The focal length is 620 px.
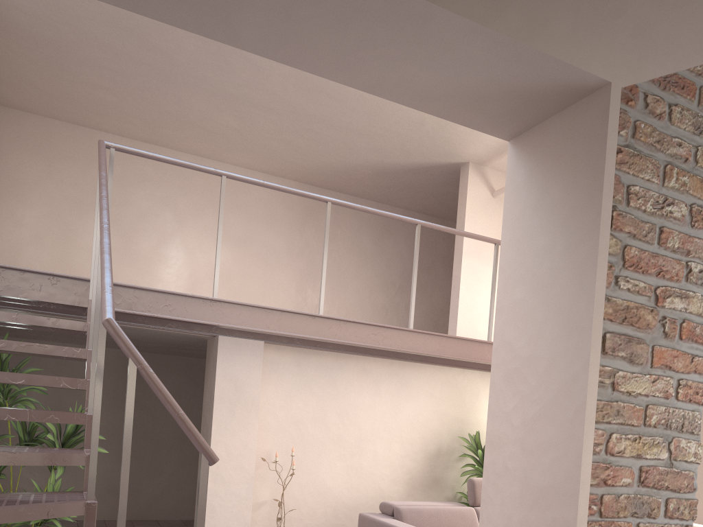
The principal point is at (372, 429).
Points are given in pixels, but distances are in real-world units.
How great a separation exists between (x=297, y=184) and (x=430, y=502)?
174 inches

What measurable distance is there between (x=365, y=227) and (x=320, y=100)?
2.47 m

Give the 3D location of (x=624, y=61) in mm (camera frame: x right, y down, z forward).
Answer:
(612, -896, 1513)

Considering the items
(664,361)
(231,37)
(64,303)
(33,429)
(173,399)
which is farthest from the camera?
(33,429)

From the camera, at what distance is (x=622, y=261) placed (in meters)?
1.55

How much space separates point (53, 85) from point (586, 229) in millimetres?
6055

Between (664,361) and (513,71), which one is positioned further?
(664,361)

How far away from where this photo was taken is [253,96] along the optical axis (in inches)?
223

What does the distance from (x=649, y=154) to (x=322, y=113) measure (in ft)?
16.4

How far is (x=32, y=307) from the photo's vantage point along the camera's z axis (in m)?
4.80

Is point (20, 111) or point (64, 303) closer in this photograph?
point (64, 303)

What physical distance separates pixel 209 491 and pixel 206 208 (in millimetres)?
3618

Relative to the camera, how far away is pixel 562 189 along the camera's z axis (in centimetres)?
163

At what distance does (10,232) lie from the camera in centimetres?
629

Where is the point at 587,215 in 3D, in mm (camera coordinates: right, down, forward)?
(532, -532, 1541)

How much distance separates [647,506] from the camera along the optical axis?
1621 mm

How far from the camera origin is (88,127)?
6560mm

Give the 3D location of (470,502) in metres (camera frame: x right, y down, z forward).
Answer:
(0.89, 0.66, 5.66)

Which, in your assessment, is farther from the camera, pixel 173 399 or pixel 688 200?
pixel 173 399

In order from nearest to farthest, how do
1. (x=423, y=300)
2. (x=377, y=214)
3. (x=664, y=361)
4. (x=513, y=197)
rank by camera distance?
1. (x=664, y=361)
2. (x=513, y=197)
3. (x=377, y=214)
4. (x=423, y=300)

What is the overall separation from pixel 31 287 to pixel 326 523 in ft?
10.5

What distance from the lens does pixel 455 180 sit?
7203 millimetres

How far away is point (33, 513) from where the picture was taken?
2460 mm
